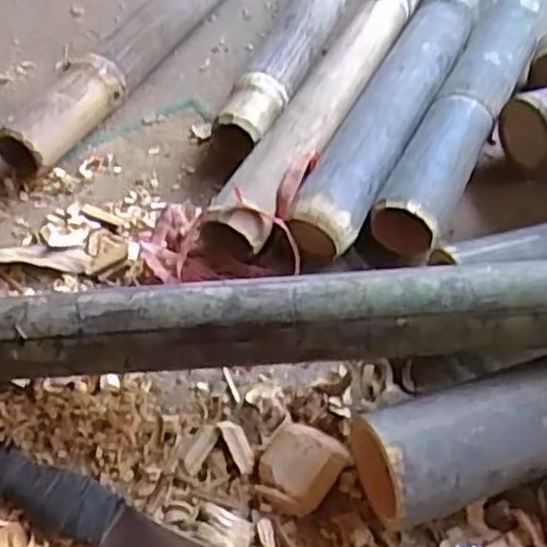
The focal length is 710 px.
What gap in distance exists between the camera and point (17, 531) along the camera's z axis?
1.580 feet

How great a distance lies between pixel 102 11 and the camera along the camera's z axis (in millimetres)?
827

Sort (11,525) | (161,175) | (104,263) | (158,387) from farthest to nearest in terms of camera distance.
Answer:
(161,175)
(104,263)
(158,387)
(11,525)

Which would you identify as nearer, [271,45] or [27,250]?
[27,250]

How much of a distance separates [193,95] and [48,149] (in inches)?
6.95

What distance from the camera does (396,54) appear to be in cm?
72.9

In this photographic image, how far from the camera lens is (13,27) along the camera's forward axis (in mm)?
806

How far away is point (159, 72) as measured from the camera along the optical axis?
0.769 m

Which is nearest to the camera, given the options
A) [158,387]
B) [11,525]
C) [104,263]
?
[11,525]

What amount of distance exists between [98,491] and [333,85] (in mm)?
416

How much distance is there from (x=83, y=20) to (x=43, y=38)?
0.182 feet

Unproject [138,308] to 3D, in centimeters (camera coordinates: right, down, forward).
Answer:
(-9.4, 2.4, 49.1)

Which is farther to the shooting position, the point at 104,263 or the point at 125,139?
the point at 125,139

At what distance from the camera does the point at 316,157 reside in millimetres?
636

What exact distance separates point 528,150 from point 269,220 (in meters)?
0.285

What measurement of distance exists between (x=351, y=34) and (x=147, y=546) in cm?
52.5

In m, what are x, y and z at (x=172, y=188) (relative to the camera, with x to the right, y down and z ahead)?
(-0.097, -0.081, 0.673)

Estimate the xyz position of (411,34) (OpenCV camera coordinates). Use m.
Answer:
(0.148, -0.258, 0.764)

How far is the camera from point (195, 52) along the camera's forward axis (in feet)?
2.611

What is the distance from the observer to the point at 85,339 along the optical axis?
48.3 cm

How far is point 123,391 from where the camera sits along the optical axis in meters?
0.543

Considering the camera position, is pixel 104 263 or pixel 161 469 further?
pixel 104 263

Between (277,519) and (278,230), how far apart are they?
0.732 feet
